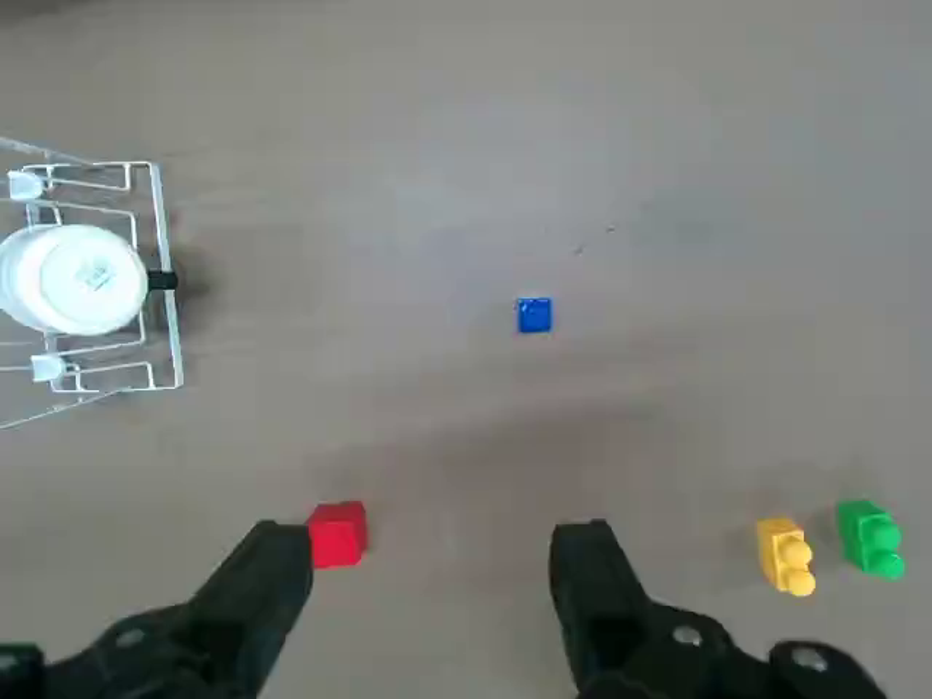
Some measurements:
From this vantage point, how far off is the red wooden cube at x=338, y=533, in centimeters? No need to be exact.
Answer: In camera coordinates, the red wooden cube at x=338, y=533 has a depth of 54cm.
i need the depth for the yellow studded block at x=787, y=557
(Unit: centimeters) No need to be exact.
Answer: The yellow studded block at x=787, y=557 sits 55cm from the camera.
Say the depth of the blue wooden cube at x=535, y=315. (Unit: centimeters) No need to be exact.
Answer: The camera is separated from the blue wooden cube at x=535, y=315 by 54cm.
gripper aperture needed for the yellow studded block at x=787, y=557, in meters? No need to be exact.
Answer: The physical width of the yellow studded block at x=787, y=557 comes out to 0.05m.
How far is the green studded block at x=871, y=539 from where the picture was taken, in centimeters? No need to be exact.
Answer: The green studded block at x=871, y=539 lies at roughly 55cm from the camera.
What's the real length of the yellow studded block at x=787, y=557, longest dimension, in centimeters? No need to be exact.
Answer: Measured along its longest side, the yellow studded block at x=787, y=557 is about 7cm.
